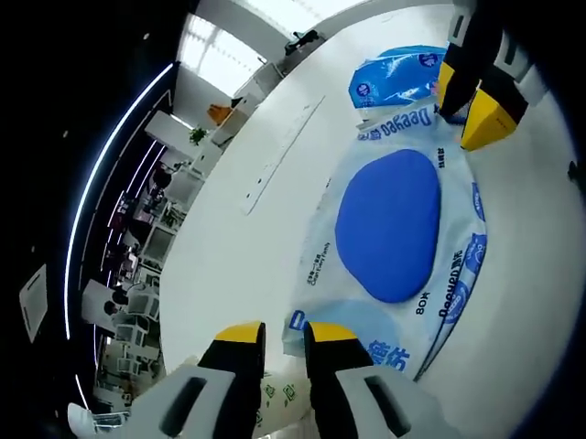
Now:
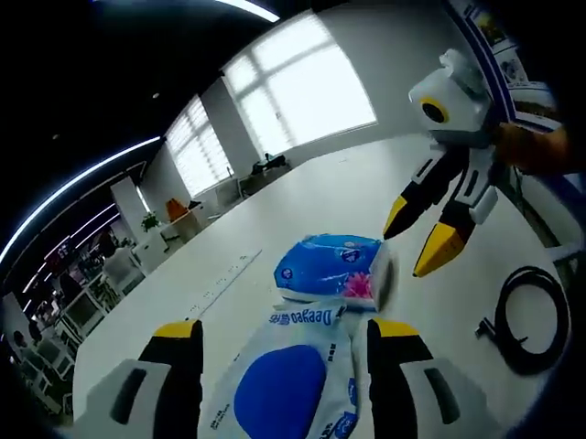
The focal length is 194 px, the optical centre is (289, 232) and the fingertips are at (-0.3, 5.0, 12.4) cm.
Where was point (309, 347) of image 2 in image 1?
[414, 151]
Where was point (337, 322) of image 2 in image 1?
[437, 120]
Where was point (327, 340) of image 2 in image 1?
[431, 145]
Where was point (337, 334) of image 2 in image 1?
[441, 135]
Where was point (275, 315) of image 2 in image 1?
[362, 135]
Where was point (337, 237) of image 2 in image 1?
[404, 48]
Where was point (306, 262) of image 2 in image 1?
[381, 73]
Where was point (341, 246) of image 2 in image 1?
[414, 53]
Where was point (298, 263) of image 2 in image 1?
[372, 76]
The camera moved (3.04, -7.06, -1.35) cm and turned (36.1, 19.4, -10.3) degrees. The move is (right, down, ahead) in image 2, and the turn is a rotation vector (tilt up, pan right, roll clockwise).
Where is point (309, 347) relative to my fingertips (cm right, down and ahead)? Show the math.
In image 1: (414, 151)
Lens distortion: too large to triangulate
Estimated depth ≈ 16.3 cm
Right of the camera ≈ 1.9 cm
Down from the camera ≈ 11.1 cm
Offset = (right, down, depth) - fingertips = (1.9, 11.1, 16.3) - (-0.3, 5.0, 12.4) = (2.2, 6.1, 3.9) cm
If I closed now, would that point be between the fingertips? no
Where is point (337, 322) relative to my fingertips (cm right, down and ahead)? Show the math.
In image 1: (437, 120)
Lens distortion: too large to triangulate
Estimated depth ≈ 16.7 cm
Right of the camera ≈ 4.5 cm
Down from the camera ≈ 8.6 cm
Offset = (right, down, depth) - fingertips = (4.5, 8.6, 16.7) - (-0.3, 5.0, 12.4) = (4.8, 3.6, 4.3) cm
If I closed now, would that point be between the fingertips? no
